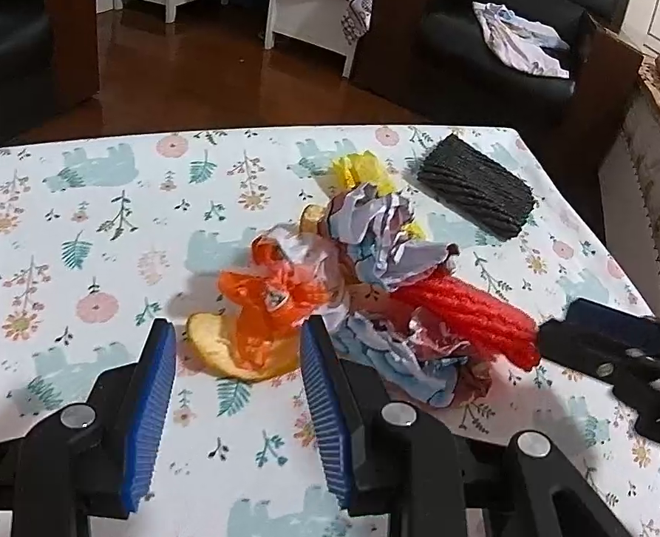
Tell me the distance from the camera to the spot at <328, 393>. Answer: Looks like 95 mm.
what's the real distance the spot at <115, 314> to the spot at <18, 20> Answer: Straight line: 1089 mm.
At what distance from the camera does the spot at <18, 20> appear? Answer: Somewhere near 820 mm.
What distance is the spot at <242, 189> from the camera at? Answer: About 316 mm.
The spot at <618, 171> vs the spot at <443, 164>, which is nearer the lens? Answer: The spot at <443, 164> is in front.
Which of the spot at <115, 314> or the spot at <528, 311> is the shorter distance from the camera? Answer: The spot at <115, 314> is the nearer one.
